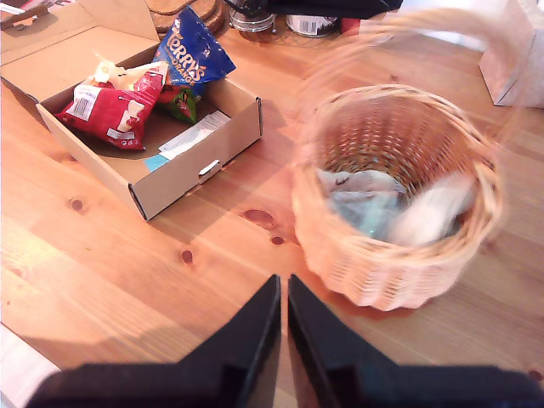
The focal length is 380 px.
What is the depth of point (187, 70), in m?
0.497
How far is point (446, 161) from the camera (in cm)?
41.0
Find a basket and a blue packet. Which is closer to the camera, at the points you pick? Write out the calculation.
Basket: at (401, 131), depth ~ 43.8 cm
Blue packet: at (197, 59), depth ~ 49.4 cm
Comparison: 43.8 < 49.4
Closer to the camera: basket
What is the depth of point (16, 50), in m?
0.653
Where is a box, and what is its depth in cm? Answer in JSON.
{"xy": [48, 57], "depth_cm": 64.8}
